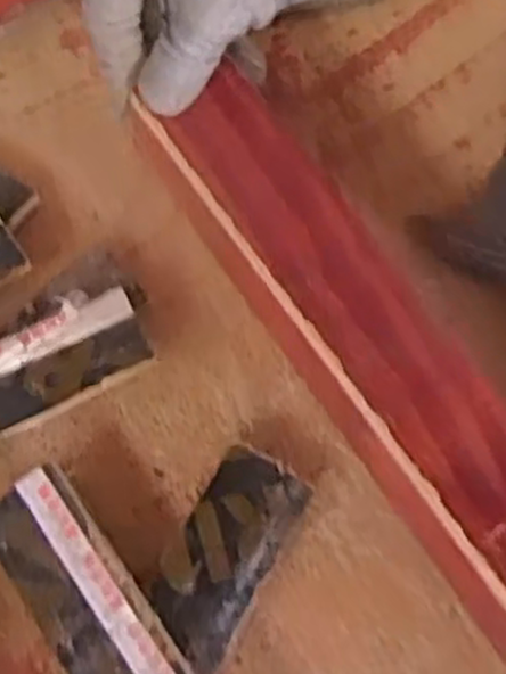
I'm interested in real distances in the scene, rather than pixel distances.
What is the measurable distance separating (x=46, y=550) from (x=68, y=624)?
3.0 cm

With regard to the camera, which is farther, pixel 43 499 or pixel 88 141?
pixel 88 141

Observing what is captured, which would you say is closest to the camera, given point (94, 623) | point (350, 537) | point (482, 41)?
point (94, 623)

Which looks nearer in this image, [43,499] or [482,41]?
[43,499]

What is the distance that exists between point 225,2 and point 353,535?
0.240m

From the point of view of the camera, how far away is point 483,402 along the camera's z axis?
0.387 m

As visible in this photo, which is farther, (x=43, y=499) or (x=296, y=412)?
(x=296, y=412)

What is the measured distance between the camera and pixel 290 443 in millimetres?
432

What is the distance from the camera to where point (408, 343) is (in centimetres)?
39.0

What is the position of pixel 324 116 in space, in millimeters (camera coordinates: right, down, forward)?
(37, -114, 467)

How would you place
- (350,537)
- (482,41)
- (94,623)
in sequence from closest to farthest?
(94,623) → (350,537) → (482,41)

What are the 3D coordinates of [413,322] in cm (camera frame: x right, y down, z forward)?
(6.6, -0.7, 39.5)

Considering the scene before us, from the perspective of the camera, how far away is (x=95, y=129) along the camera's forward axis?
0.455m

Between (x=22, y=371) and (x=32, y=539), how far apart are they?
71mm

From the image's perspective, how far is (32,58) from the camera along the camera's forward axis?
0.454m

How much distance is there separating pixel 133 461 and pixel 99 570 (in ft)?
0.184

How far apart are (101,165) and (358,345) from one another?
165 millimetres

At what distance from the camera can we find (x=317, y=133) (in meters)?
0.463

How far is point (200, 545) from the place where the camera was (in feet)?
1.317

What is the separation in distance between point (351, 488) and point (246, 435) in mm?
53

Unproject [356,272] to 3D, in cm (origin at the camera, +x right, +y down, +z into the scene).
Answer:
(4.4, -2.8, 39.7)

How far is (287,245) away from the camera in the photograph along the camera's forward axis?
0.394 meters

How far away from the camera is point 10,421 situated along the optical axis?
398 mm
